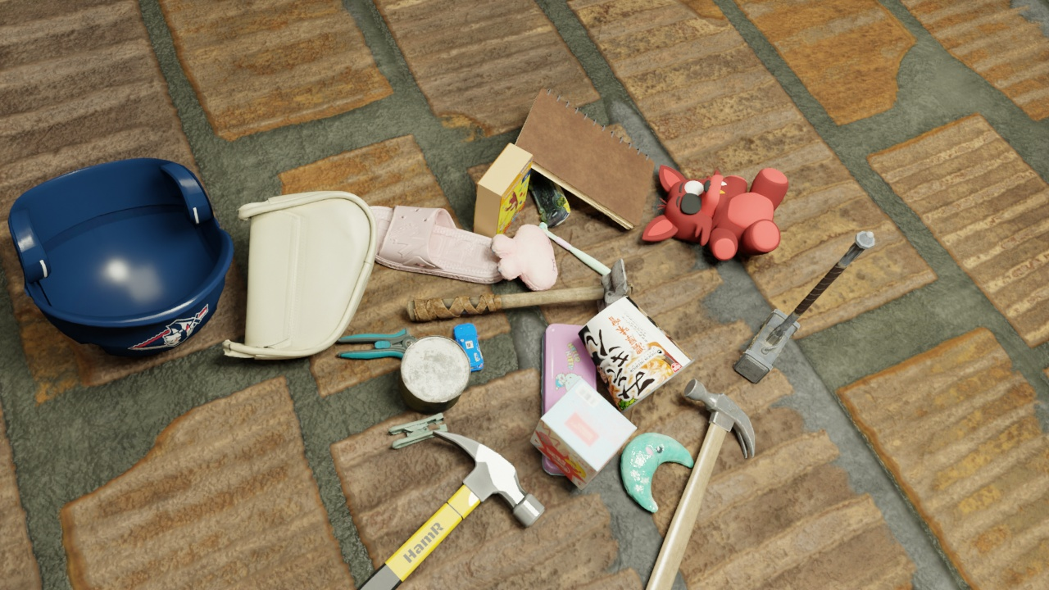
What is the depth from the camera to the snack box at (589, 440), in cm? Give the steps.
Edges: (609, 402), (553, 463)
Real span across the line of sight ≈ 10.3 cm
Span in the image = √((609 - 553)² + (463 - 402)²) = 83 px
Focal length ≈ 750 px
Depth = focal length × real span / span in the image = 750 × 10.3 / 83 = 93.1 cm
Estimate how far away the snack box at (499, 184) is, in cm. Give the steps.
Edges: (509, 143), (494, 236)
Real span across the line of sight ≈ 14.1 cm
Span in the image = √((509 - 494)² + (236 - 143)²) = 94 px
Depth = focal length × real span / span in the image = 750 × 14.1 / 94 = 112.5 cm
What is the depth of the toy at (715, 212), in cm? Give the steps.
Edges: (642, 233), (780, 237)
Real span across the line of sight ≈ 21.4 cm
Span in the image = √((780 - 642)² + (237 - 233)²) = 138 px
Depth = focal length × real span / span in the image = 750 × 21.4 / 138 = 116.3 cm
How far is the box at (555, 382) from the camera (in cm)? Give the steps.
Edges: (563, 324), (563, 476)
Real span across the line of sight ≈ 20.7 cm
Span in the image = 476 - 324 = 152 px
Depth = focal length × real span / span in the image = 750 × 20.7 / 152 = 102.1 cm
